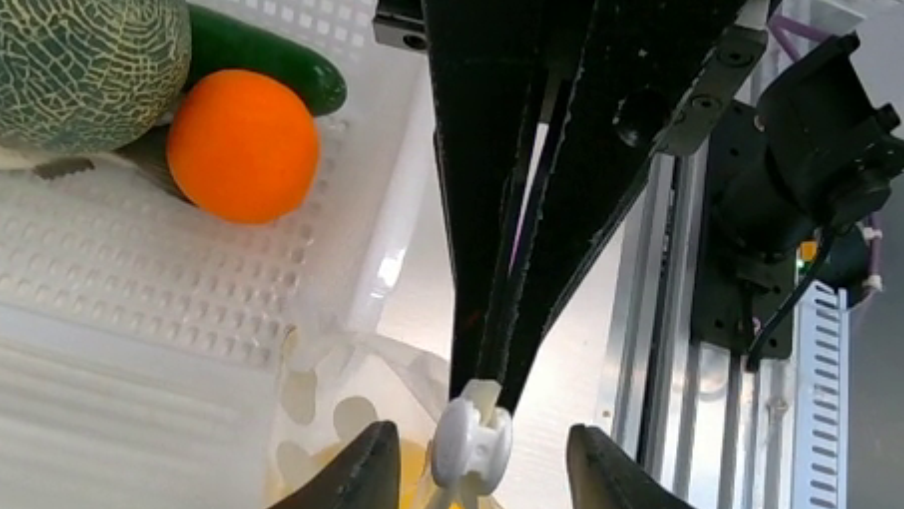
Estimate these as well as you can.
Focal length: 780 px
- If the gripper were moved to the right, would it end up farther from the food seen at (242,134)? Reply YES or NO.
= YES
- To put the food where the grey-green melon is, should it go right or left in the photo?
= left
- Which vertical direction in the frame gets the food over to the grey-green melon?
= up
